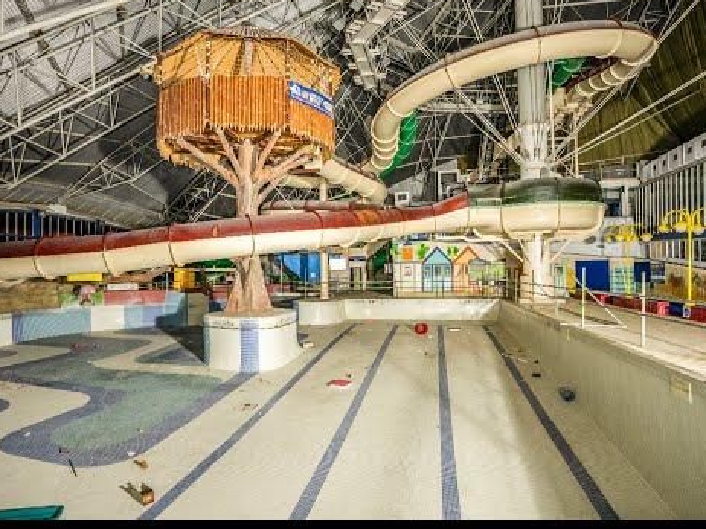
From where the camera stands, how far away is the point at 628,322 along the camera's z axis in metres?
9.07

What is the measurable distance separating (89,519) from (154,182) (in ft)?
73.2

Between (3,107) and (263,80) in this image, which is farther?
(3,107)

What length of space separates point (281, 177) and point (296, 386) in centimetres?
588

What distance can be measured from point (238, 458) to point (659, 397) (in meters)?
5.21

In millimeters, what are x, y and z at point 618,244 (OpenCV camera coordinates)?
(15687, -1238, 24331)

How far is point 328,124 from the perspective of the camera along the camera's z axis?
10.6m

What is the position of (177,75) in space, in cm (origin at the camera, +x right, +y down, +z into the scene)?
(-427, -459, 924)

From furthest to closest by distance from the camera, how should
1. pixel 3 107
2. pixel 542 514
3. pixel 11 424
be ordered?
pixel 3 107 → pixel 11 424 → pixel 542 514

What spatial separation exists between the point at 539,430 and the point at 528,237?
27.9ft

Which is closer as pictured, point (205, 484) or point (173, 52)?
point (205, 484)

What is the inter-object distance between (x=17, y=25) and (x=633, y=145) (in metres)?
29.9

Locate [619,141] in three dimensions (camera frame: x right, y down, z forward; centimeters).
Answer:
(1681, -787, 2559)

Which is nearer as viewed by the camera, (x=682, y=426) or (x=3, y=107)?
(x=682, y=426)

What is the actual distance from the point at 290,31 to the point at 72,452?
16.0 metres

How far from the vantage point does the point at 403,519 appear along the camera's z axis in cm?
411

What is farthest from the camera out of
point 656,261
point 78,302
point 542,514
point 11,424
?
point 656,261

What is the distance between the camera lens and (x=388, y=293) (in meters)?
23.2

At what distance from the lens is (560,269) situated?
1998cm

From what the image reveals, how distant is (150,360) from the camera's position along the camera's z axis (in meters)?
10.7

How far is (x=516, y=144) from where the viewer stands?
51.3ft

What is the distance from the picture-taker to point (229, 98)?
8.96 metres

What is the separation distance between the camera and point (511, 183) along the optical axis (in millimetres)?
12560
